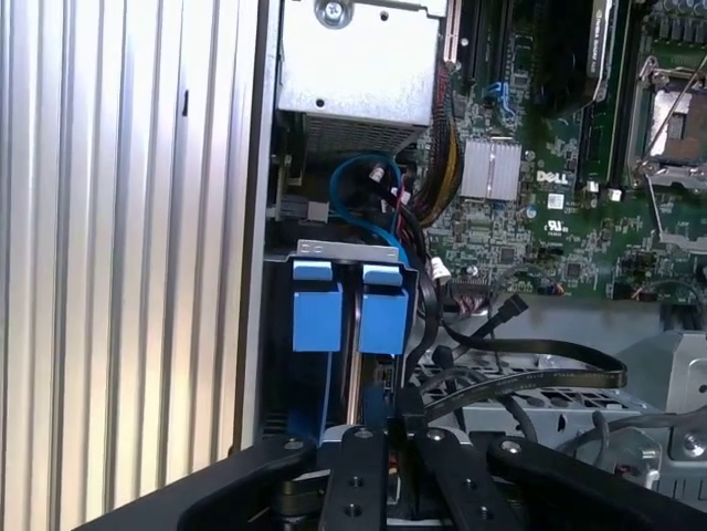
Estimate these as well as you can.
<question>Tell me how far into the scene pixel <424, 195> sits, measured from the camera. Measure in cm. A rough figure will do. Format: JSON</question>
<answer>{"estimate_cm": 26}</answer>
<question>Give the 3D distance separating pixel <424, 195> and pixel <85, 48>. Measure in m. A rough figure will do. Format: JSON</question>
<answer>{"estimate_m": 0.26}</answer>
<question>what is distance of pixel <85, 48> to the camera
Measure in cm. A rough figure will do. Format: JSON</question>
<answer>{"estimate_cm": 31}</answer>
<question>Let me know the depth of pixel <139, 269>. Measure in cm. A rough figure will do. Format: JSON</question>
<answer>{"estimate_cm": 33}</answer>
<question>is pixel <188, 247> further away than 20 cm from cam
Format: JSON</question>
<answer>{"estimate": true}</answer>
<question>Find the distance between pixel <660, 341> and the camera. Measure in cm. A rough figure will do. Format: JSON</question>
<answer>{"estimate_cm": 29}</answer>
